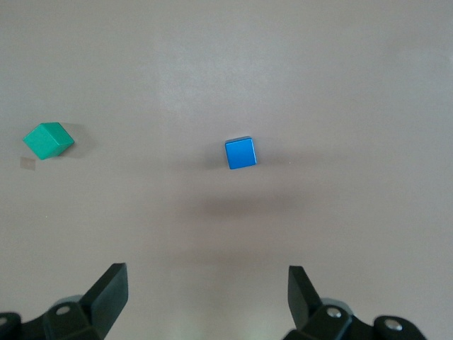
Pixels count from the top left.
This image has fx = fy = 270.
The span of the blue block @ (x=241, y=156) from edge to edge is 5 cm.
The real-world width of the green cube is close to 7 cm.
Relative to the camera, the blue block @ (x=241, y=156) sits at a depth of 49 cm.
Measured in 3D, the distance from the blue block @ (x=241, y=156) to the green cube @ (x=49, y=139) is 35 cm.
